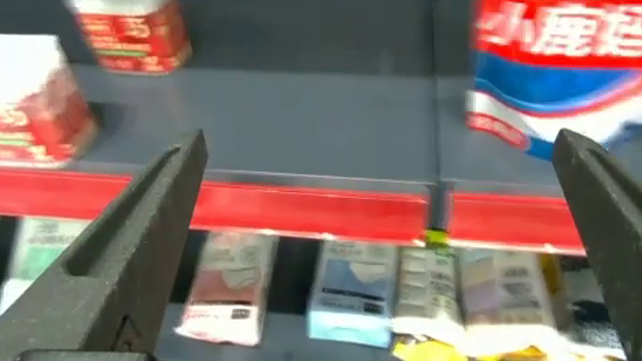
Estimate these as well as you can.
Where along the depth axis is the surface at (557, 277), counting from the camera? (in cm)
Roughly 64.3 centimetres from the viewpoint.
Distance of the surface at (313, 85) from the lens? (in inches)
Estimated at 16.4 inches.
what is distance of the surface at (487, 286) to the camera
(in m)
I'd say 0.661 metres.
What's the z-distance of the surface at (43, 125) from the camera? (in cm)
Roughly 32.8 centimetres from the viewpoint.
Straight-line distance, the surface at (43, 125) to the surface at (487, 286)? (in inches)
Looks like 23.1 inches.
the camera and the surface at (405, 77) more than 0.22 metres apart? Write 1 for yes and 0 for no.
1
